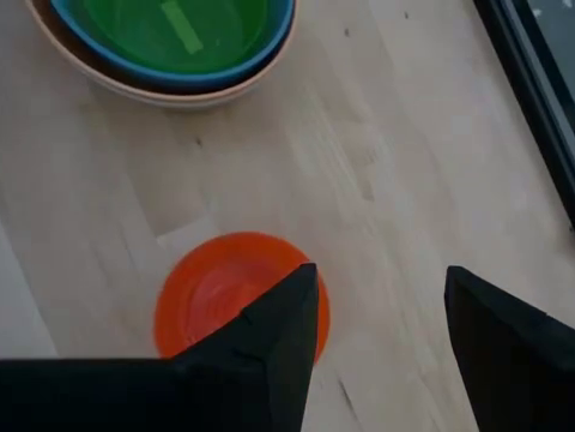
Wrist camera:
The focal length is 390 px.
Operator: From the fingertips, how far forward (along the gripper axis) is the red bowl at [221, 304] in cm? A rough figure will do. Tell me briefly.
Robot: Roughly 16 cm.
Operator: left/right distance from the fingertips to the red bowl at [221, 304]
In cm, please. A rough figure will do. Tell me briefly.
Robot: Close to 10 cm left.
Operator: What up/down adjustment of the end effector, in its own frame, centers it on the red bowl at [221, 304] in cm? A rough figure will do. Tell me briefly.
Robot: Just 11 cm down.
